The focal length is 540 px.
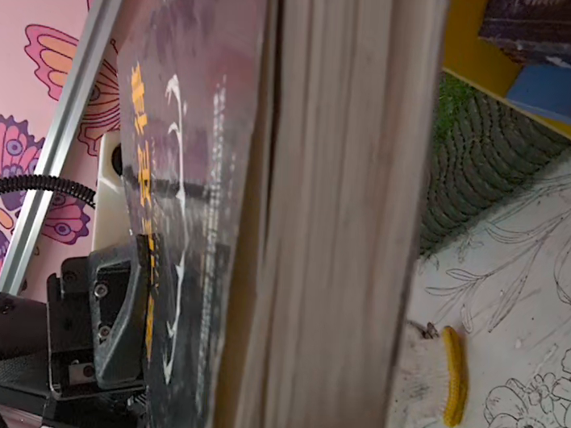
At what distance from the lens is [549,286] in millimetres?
415

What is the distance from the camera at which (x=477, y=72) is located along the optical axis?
0.284 meters

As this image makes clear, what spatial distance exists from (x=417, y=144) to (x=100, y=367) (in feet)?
0.756

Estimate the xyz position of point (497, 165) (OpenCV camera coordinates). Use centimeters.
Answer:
(16.3, -3.6, 45.7)

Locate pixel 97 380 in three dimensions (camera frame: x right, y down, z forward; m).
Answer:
(-0.093, 0.076, 0.256)

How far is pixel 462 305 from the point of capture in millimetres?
489

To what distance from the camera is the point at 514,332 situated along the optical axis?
426mm

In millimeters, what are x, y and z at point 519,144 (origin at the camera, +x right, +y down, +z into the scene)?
(172, -49, 439)

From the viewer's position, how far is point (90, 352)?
0.878 feet

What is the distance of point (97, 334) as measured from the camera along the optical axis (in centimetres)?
25.1

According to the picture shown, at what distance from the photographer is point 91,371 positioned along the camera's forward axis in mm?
268

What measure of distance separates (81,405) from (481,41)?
323 mm

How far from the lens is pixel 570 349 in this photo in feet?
1.249

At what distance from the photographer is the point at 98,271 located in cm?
24.4
